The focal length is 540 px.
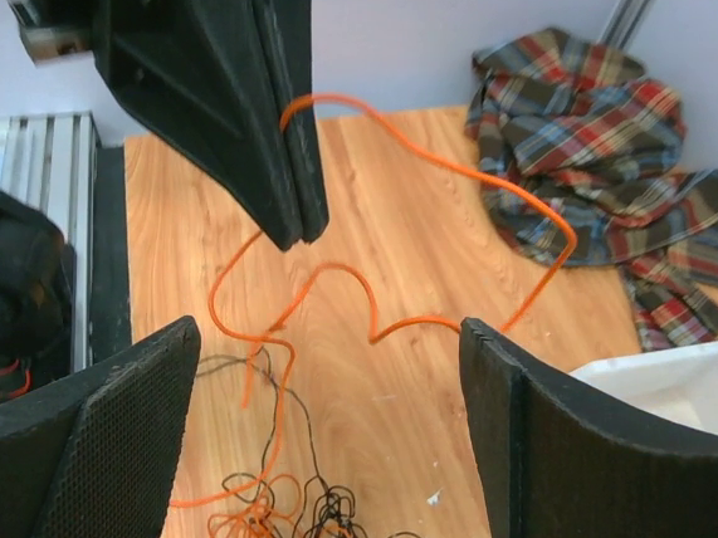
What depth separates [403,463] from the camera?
0.46m

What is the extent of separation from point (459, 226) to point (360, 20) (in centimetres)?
28.5

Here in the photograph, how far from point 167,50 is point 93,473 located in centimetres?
11.9

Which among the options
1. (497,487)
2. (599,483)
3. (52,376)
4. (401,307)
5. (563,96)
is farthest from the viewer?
(563,96)

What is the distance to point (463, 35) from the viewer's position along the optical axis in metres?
0.72

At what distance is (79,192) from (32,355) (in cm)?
20.8

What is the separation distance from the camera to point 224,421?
18.05 inches

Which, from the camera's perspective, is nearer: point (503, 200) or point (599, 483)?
point (599, 483)

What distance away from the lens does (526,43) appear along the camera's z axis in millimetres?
734

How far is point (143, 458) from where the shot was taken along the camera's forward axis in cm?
10.9

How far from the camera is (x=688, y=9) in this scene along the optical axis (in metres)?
0.67

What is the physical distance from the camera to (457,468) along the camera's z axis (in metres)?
0.46

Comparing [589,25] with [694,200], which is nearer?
[694,200]

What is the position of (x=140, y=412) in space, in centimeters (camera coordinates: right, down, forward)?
(-4.4, 2.9, 10.7)

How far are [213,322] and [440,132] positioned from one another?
15.58 inches

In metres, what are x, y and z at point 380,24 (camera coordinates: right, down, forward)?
(0.027, -0.307, 0.671)

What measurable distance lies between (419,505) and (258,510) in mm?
128

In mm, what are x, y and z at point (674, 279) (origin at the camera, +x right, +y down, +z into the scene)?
(344, 11, 589)

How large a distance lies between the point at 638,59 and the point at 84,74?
2.408 ft

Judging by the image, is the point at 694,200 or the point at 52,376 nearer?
the point at 52,376

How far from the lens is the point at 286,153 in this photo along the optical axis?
15.6cm

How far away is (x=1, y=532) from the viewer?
0.07 meters

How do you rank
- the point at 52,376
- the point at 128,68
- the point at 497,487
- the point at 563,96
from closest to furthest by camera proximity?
the point at 497,487
the point at 128,68
the point at 52,376
the point at 563,96
